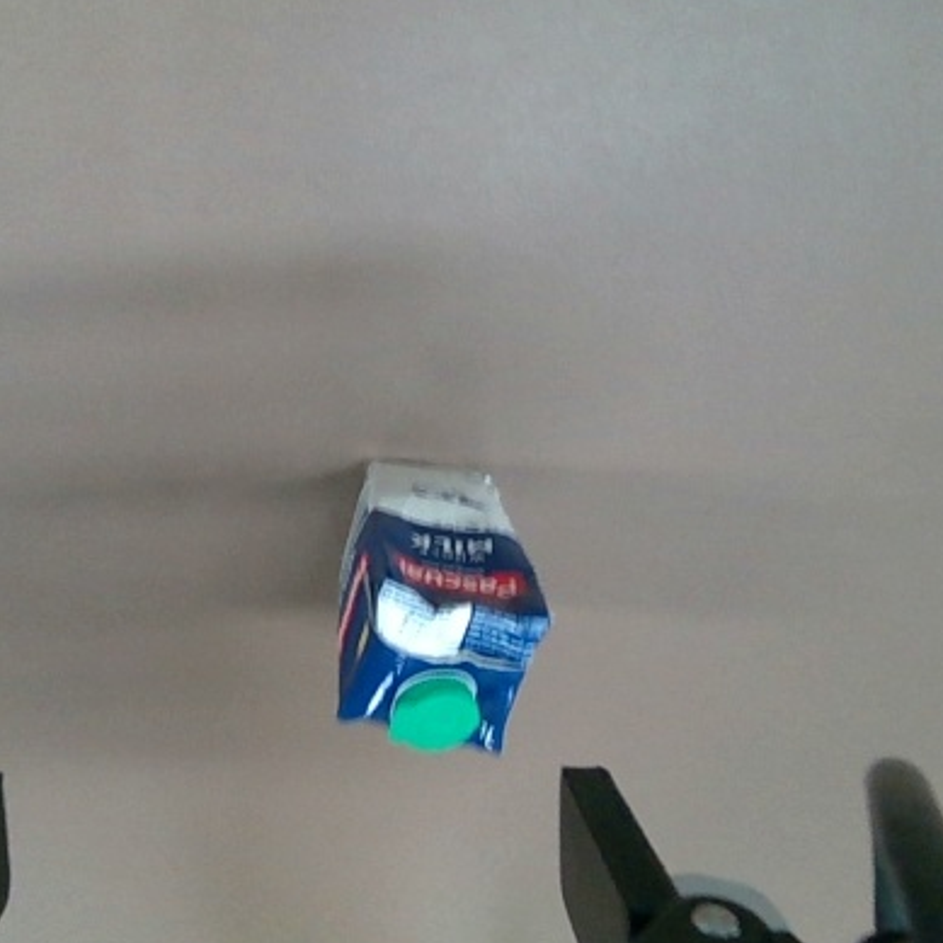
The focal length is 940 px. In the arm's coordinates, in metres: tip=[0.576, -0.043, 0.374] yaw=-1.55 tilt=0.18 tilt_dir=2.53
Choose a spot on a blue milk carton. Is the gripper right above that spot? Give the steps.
Blue milk carton: pixel (444, 614)
Going straight down, the gripper lands at: (390, 375)
Error right in the image ≈ 0.030 m
Error up in the image ≈ -0.048 m
Image right, in the arm's axes = (cos(yaw), sin(yaw)) = (cos(-1.55), sin(-1.55)) = (0.021, -1.000)
Image up, in the arm's axes = (-sin(yaw), cos(yaw)) = (1.000, 0.021)
Move = error right · image right + error up · image up = 0.030 · (0.021, -1.000) + (-0.048) · (1.000, 0.021) = (-0.047, -0.031) m
Target = tip + move = (0.576, -0.043) + (-0.047, -0.031) = (0.529, -0.074) m
Length of the move = √((-0.047)² + (-0.031)²) = 0.056 m
Lined up (within 0.02 m)? 0.056 ≥ 0.02, so no
